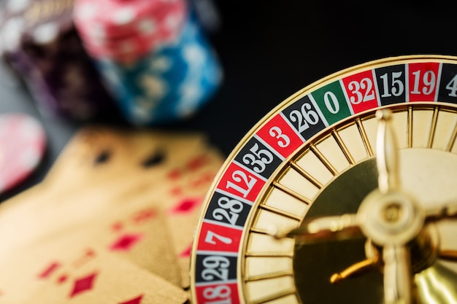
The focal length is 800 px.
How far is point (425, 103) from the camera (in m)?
0.22
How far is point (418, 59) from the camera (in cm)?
21.8
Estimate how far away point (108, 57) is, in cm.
31.3
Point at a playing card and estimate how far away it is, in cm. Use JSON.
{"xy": [120, 155], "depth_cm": 33.3}
